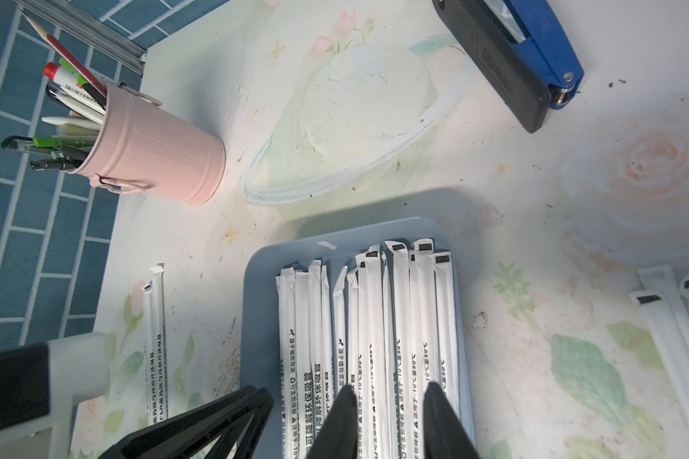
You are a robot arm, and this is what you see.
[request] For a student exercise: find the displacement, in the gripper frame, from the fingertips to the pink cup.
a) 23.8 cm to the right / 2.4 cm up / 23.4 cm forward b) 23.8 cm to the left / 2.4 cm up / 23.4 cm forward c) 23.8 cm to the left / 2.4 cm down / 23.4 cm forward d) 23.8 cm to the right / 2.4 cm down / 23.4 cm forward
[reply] b) 23.8 cm to the left / 2.4 cm up / 23.4 cm forward
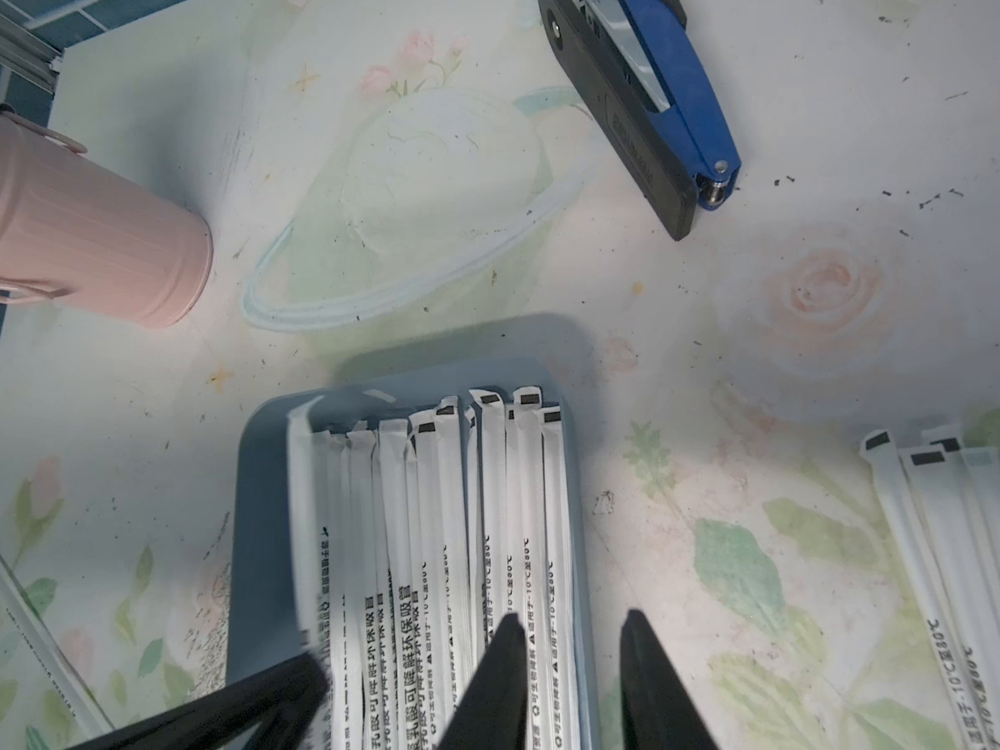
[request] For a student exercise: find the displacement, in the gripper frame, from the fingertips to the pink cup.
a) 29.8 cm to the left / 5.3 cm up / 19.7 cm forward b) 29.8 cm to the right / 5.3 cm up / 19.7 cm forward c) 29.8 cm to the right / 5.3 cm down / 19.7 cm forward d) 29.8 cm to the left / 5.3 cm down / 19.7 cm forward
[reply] a) 29.8 cm to the left / 5.3 cm up / 19.7 cm forward
